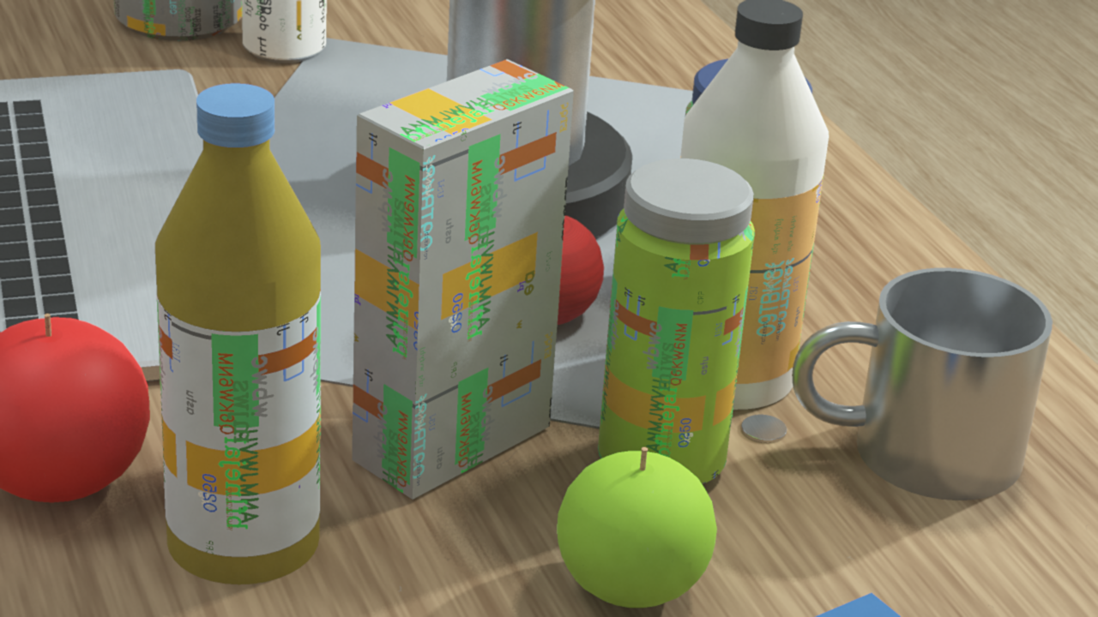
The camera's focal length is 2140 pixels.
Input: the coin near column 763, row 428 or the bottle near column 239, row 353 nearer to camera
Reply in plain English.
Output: Measured from the camera, the closer of the coin near column 763, row 428 and the bottle near column 239, row 353 is the bottle.
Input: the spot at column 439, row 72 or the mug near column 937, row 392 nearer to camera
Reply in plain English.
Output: Measured from the camera, the closer of the spot at column 439, row 72 and the mug near column 937, row 392 is the mug near column 937, row 392.
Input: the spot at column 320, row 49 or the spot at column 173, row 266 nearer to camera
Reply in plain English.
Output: Measured from the camera, the closer of the spot at column 320, row 49 and the spot at column 173, row 266 is the spot at column 173, row 266.
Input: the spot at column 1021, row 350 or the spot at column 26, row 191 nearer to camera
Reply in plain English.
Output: Measured from the camera, the closer of the spot at column 1021, row 350 and the spot at column 26, row 191 is the spot at column 1021, row 350.
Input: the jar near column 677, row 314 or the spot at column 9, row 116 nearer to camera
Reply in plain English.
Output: Measured from the camera, the closer of the jar near column 677, row 314 and the spot at column 9, row 116 is the jar near column 677, row 314.
